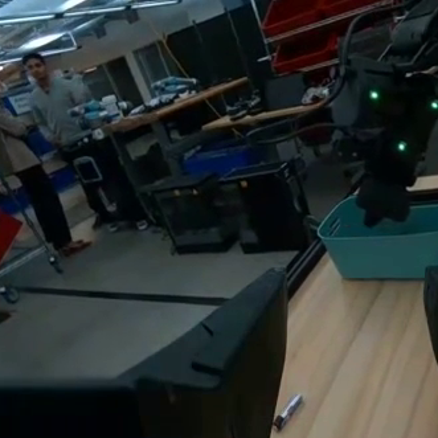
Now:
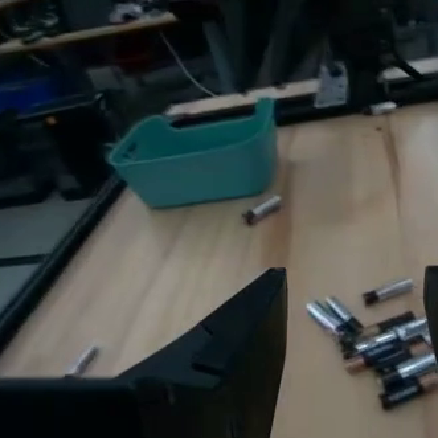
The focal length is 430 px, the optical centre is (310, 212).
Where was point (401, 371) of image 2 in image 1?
out of view
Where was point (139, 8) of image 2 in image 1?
[326, 91]
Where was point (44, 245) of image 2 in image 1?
[222, 290]
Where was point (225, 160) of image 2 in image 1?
[423, 244]
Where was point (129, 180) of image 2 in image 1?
[329, 251]
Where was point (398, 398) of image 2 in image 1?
out of view
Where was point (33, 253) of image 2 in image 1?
[214, 295]
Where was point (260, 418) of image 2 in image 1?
on the gripper
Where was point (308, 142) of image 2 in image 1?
out of view
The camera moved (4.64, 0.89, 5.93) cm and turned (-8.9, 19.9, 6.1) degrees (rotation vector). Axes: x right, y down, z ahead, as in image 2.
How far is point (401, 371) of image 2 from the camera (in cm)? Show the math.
Match in image 1: out of view, so can't triangulate
Depth by eye: about 29.6 cm
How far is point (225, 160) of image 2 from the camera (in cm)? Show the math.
Match in image 1: (423, 244)
Lens distortion: small
With the camera's turn undone = (423, 244) rotated by (8.9, -19.9, -6.1) degrees = (270, 173)
Shift in x = 270 - 225 = 45 px
Pixels from centre = 270 - 310 = -40 px
Depth = (focal length * move right - pixels from centre * move ahead) / shift = (430 * 4.64 - (-40) * 5.93) / 45 = (1995.2 - (-237.2)) / 45 = 2232.4 / 45 = 49.6 cm
